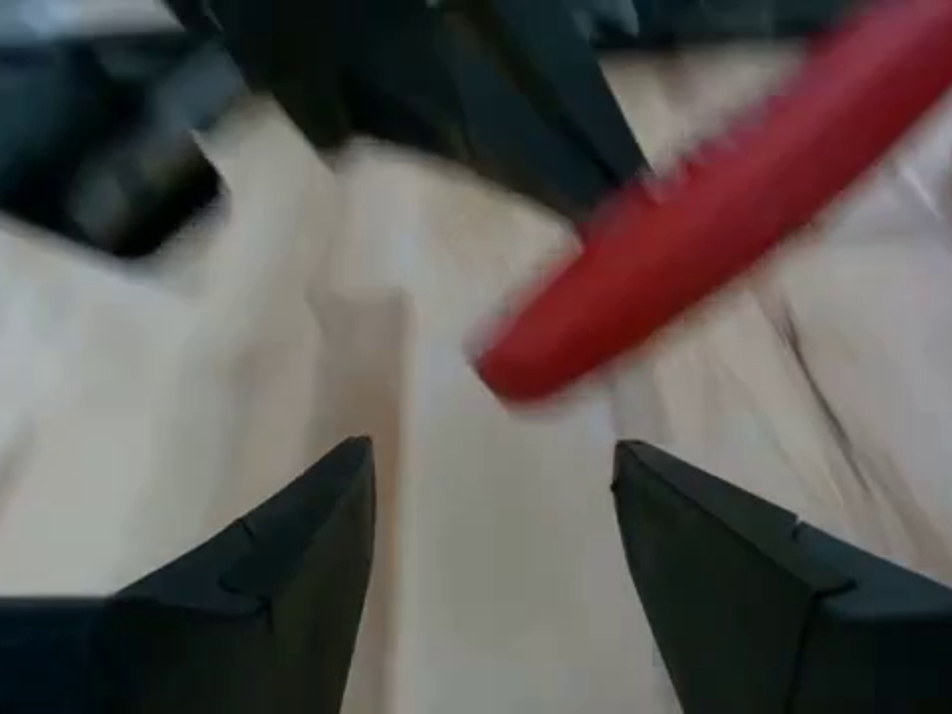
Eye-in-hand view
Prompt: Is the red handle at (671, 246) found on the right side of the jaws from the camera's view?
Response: Yes

